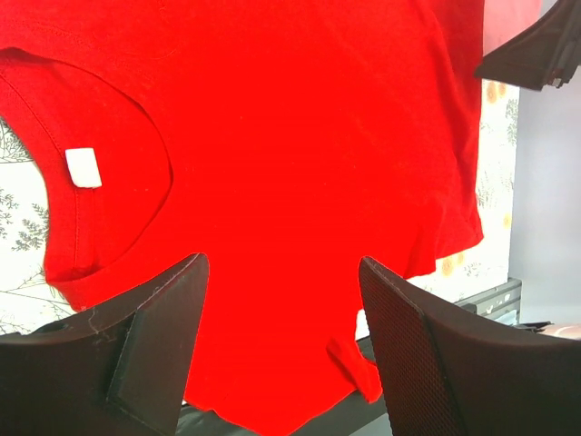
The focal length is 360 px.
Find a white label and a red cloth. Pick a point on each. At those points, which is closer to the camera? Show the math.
White label: at (82, 161), depth ≈ 23.4 cm
Red cloth: at (287, 140), depth ≈ 34.7 cm
Compare the depths: 23.4 < 34.7
Answer: white label
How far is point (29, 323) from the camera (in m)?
0.24
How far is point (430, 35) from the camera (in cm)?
44.9
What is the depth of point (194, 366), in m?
0.30
